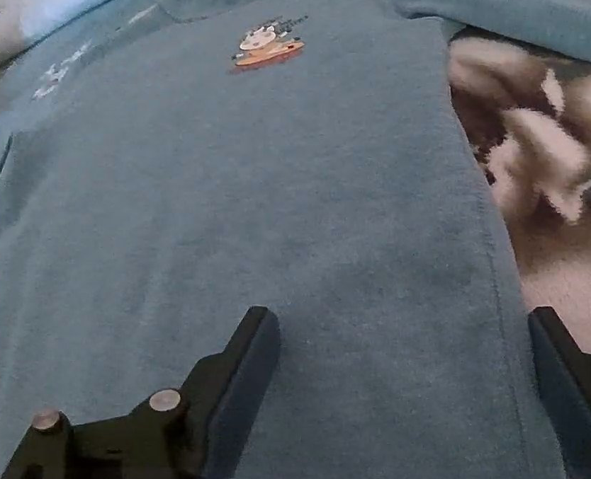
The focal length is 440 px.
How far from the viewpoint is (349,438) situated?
0.110m

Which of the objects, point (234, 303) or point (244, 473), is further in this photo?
point (234, 303)

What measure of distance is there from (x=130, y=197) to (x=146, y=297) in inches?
2.54

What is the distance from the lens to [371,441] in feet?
0.351

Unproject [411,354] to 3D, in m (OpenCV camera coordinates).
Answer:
(0.031, 0.032, 0.114)

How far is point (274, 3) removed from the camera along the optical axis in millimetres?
279

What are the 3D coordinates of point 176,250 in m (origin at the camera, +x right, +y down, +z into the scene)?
(-0.048, 0.005, 0.171)

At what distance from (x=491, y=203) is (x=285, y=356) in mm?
80

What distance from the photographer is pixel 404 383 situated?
111mm

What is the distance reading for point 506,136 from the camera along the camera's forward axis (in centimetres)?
14.9

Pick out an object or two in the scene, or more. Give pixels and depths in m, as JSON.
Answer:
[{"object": "blue sweater", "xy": [229, 252], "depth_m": 0.160}]

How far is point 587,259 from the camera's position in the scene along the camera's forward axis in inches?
4.41

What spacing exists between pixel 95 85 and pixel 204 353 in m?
0.279

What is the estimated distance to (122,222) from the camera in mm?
197

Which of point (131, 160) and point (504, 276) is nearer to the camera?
point (504, 276)

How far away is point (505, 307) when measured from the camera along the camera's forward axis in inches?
4.26

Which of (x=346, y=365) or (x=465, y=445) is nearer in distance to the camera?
(x=465, y=445)

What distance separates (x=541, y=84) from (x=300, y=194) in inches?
4.49
